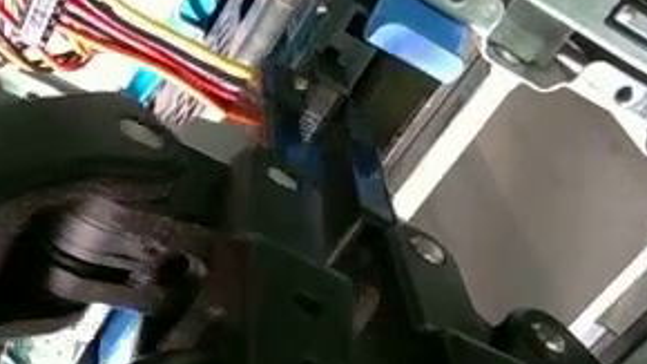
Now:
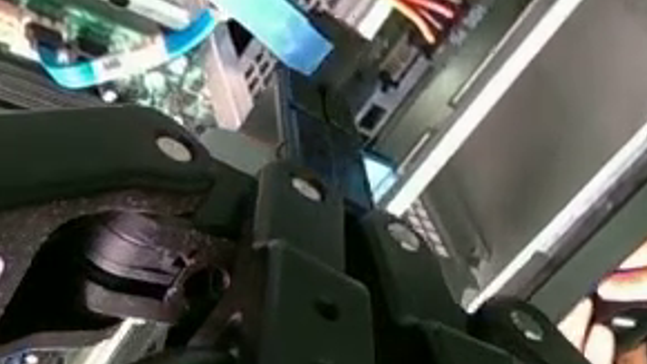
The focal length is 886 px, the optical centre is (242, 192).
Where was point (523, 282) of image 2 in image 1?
out of view
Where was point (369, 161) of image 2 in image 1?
hidden
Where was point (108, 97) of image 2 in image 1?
hidden
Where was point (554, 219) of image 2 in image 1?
out of view
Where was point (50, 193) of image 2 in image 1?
on the gripper
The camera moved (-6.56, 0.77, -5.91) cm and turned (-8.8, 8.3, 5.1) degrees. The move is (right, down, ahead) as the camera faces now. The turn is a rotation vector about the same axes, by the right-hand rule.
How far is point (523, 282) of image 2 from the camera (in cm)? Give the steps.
In image 1: out of view, so can't triangulate
Depth by eye ≈ 26.2 cm
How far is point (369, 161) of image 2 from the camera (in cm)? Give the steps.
In image 1: hidden, so can't triangulate
Depth by eye ≈ 23.6 cm
